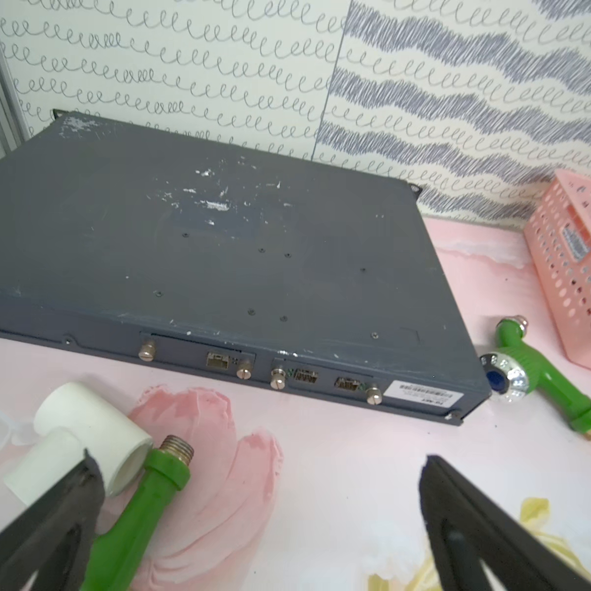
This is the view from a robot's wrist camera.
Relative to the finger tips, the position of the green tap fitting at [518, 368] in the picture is higher.
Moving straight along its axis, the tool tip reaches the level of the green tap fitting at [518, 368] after 13.8 centimetres.
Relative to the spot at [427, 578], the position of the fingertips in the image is higher.
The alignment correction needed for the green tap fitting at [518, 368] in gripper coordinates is 19.6 centimetres to the right and 7.7 centimetres down.
